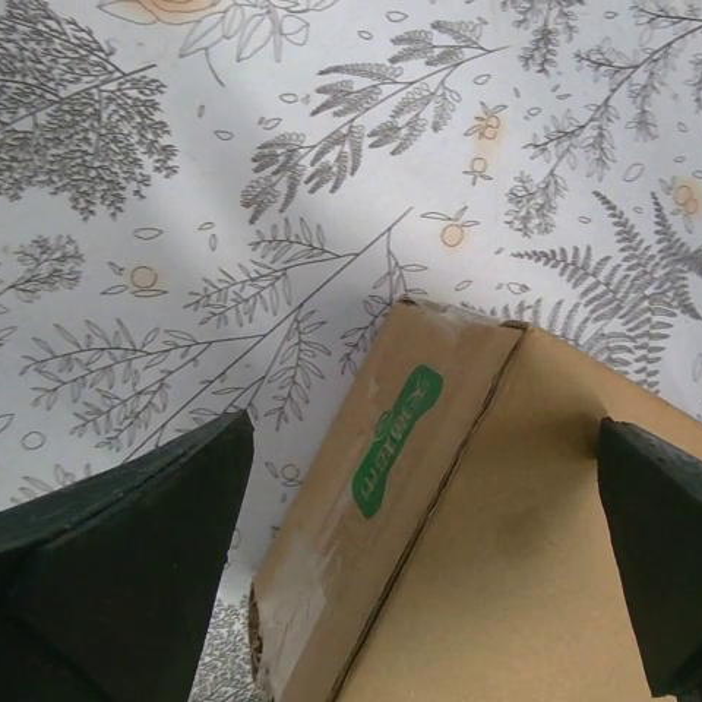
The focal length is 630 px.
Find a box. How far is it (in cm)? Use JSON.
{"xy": [438, 585], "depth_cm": 13.7}
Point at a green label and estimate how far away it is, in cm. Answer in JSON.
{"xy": [424, 383], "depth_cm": 16.7}
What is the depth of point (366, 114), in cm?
21.8
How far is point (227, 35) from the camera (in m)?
0.20
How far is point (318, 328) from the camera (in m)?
0.22
